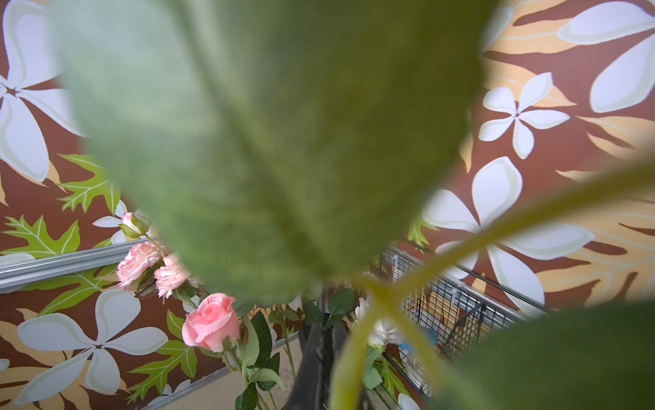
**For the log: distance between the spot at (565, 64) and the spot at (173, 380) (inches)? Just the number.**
39.9

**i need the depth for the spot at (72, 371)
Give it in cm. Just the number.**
51.1

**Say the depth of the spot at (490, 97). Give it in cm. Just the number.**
33.5

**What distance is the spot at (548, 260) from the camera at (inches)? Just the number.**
12.2

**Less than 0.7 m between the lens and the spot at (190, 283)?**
Yes

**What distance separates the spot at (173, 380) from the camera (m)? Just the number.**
0.648

